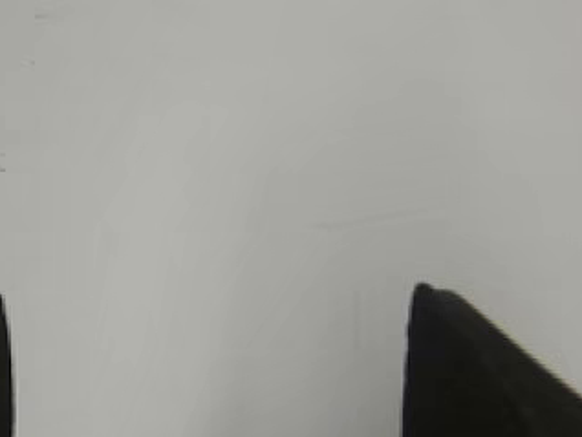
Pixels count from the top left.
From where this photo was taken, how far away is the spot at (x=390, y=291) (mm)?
Looks like 381 millimetres.
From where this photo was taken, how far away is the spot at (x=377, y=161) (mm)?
Looks like 415 millimetres.
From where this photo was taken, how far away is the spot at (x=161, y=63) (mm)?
Looks like 443 millimetres.
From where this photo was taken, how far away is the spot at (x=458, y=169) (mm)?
Looks like 414 millimetres.
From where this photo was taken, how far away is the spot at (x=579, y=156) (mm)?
Looks like 419 millimetres.
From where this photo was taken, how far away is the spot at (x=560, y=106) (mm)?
Looks like 434 millimetres.
